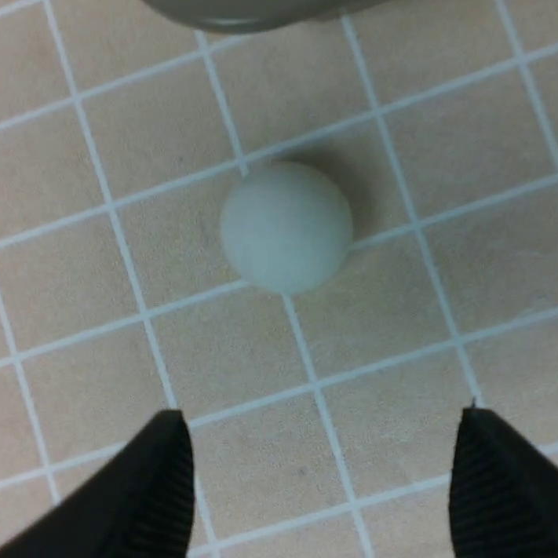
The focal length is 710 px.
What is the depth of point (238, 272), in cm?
21.1
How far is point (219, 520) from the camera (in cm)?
23.0
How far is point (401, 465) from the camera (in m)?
0.223
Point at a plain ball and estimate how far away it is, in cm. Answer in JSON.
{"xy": [284, 219], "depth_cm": 19.7}
